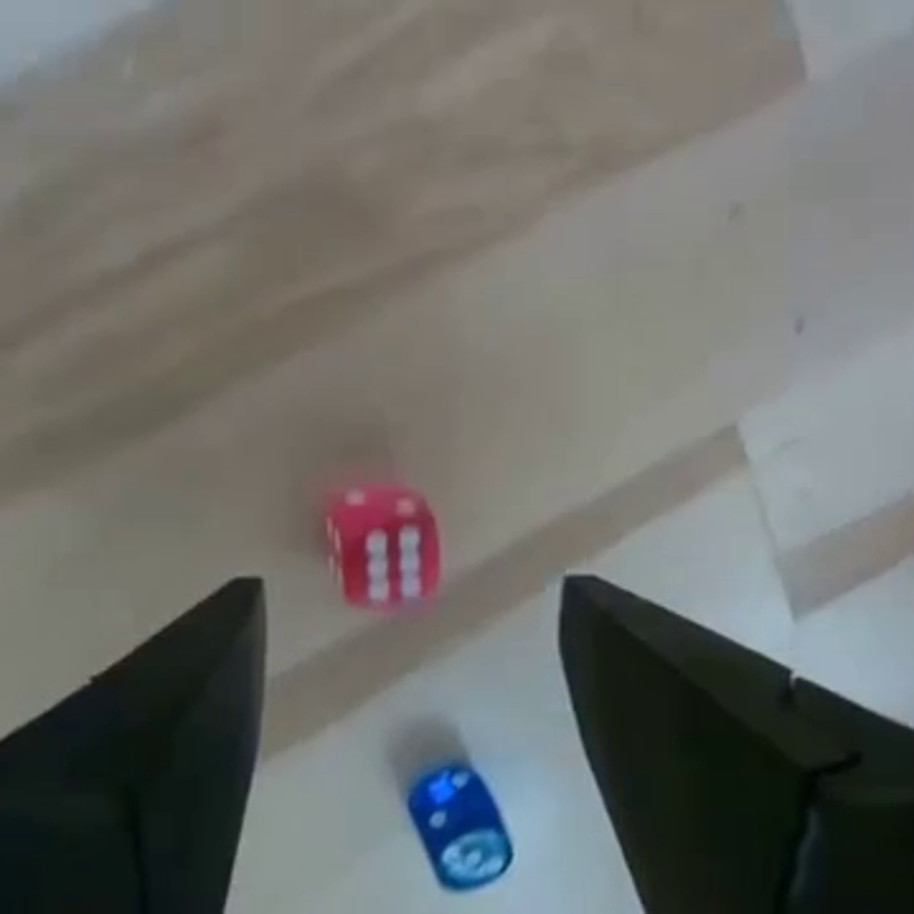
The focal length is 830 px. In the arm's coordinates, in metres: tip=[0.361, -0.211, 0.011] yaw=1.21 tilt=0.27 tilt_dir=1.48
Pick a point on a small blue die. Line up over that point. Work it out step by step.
Small blue die: pixel (455, 821)
Where the gripper would land: (410, 590)
Error right in the image ≈ 0.010 m
Error up in the image ≈ -0.044 m
Image right, in the arm's axes = (cos(yaw), sin(yaw)) = (cos(1.21), sin(1.21)) = (0.353, 0.936)
Image up, in the arm's axes = (-sin(yaw), cos(yaw)) = (-0.936, 0.353)
Move = error right × image right + error up × image up = 0.010 × (0.353, 0.936) + (-0.044) × (-0.936, 0.353) = (0.045, -0.006) m
New position = tip + move = (0.361, -0.211) + (0.045, -0.006) = (0.406, -0.217) m
Distance to move = √(0.045² + (-0.006)²) = 0.045 m
Already lined up (within 0.02 m)? 0.045 ≥ 0.02, so no
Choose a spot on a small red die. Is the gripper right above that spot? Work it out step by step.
Small red die: pixel (382, 549)
Where the gripper would land: (410, 590)
Error right in the image ≈ -0.004 m
Error up in the image ≈ 0.007 m
Image right, in the arm's axes = (cos(yaw), sin(yaw)) = (cos(1.21), sin(1.21)) = (0.353, 0.936)
Image up, in the arm's axes = (-sin(yaw), cos(yaw)) = (-0.936, 0.353)
Move = error right × image right + error up × image up = -0.004 × (0.353, 0.936) + 0.007 × (-0.936, 0.353) = (-0.008, -0.001) m
New position = tip + move = (0.361, -0.211) + (-0.008, -0.001) = (0.353, -0.212) m
Distance to move = √((-0.008)² + (-0.001)²) = 0.008 m
Lined up (within 0.02 m)? 0.008 < 0.02, so yes
